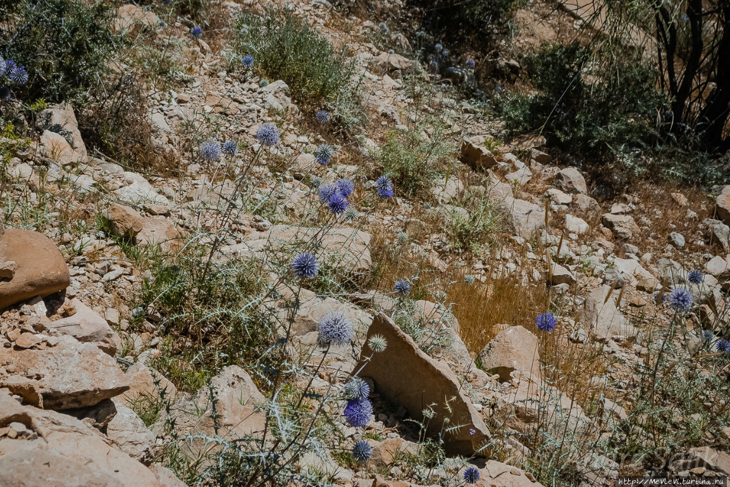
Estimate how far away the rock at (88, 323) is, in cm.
241.2
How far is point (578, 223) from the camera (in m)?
5.61
